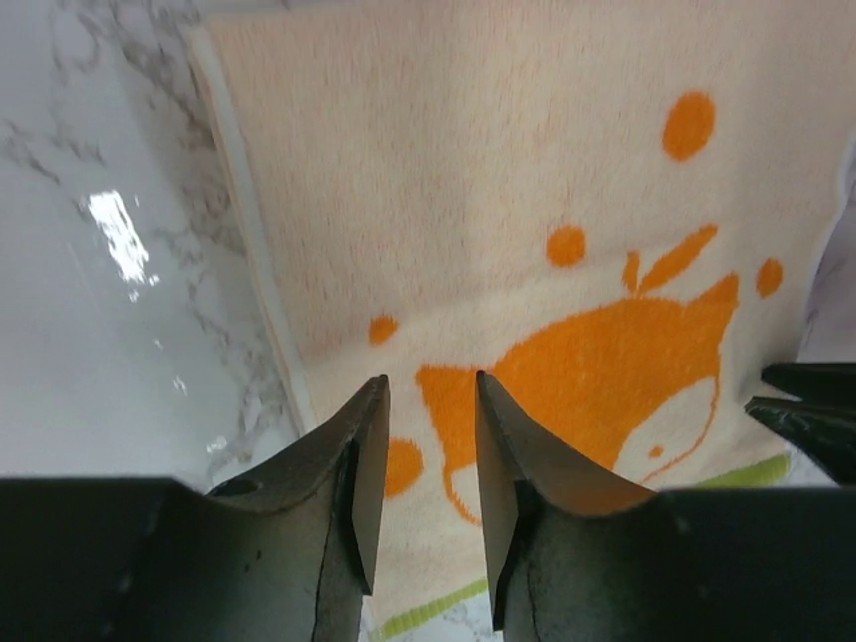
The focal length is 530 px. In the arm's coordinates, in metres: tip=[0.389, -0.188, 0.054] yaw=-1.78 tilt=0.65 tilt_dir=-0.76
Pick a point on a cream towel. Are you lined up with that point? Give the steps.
Cream towel: pixel (578, 199)
Where the gripper would land if it went straight down: (388, 339)
Offset right in the image ≈ 0.075 m
Offset up in the image ≈ 0.045 m
Image right, in the arm's axes = (cos(yaw), sin(yaw)) = (cos(-1.78), sin(-1.78)) = (-0.208, -0.978)
Image up, in the arm's axes = (-sin(yaw), cos(yaw)) = (0.978, -0.208)
Move = offset right × image right + offset up × image up = 0.075 × (-0.208, -0.978) + 0.045 × (0.978, -0.208) = (0.028, -0.083) m
Goal = tip + move = (0.389, -0.188) + (0.028, -0.083) = (0.417, -0.271) m
Distance to move = √(0.028² + (-0.083)²) = 0.088 m
Lined up (within 0.02 m)? 0.088 ≥ 0.02, so no
